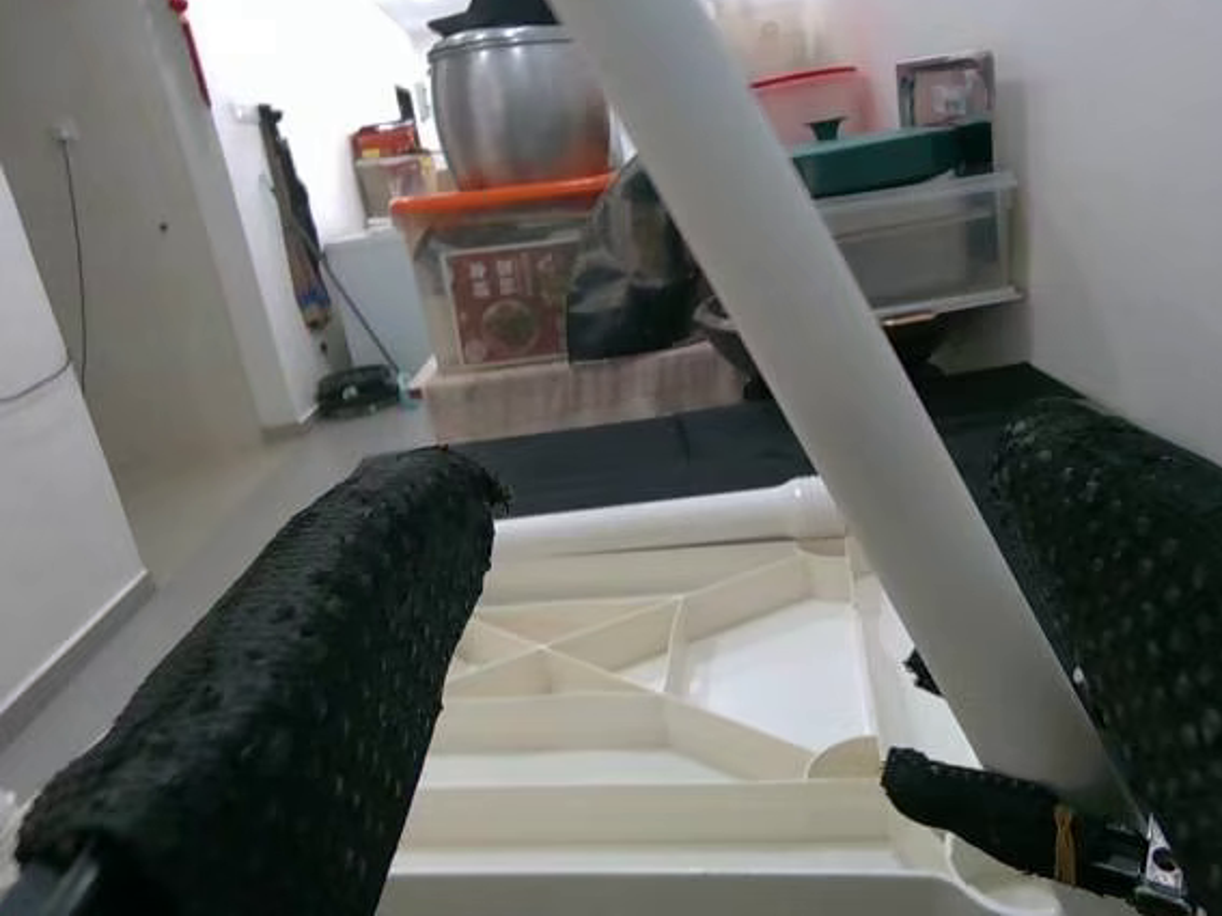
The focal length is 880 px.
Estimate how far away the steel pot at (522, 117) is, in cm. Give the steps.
True size ≈ 18.8 cm
Edge pixels: (513, 28), (529, 181)
Size in the image = √((529 - 513)² + (181 - 28)²) = 154 px
Depth = focal length · true size / size in the image = 880 · 18.8 / 154 = 107.4 cm
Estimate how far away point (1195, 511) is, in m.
0.073
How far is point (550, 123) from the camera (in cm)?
112.0
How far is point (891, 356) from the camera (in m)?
0.183
